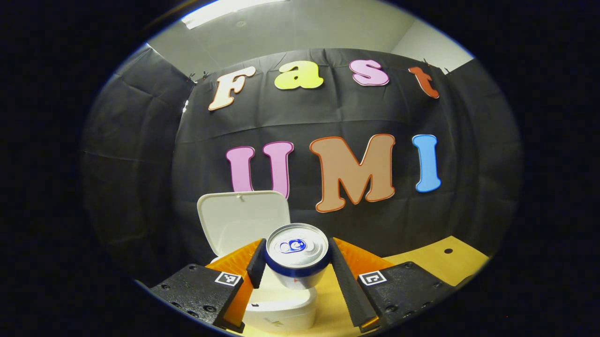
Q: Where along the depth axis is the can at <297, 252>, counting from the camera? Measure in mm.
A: 110 mm from the camera.
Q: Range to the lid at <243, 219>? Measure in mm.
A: Approximately 253 mm.
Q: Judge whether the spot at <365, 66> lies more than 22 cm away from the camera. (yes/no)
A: Yes
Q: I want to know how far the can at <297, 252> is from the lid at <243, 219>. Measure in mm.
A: I get 180 mm.
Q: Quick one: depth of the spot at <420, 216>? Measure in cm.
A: 45.8 cm.
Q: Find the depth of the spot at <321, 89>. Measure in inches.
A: It's about 21.1 in away.
